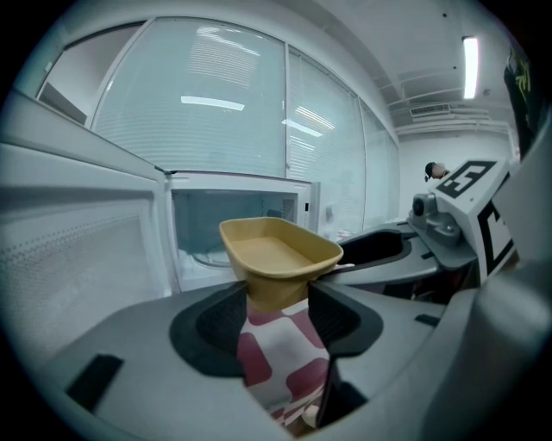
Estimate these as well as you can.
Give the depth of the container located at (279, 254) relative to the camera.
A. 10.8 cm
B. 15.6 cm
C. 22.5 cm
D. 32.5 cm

B

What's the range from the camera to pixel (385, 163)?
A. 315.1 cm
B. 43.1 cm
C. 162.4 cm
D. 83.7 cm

C

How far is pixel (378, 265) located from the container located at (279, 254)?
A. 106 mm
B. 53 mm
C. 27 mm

A

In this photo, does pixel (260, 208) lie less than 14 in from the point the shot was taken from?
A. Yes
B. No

B

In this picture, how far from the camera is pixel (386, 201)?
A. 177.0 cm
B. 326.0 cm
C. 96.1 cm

A

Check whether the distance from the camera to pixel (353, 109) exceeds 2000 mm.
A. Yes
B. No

B

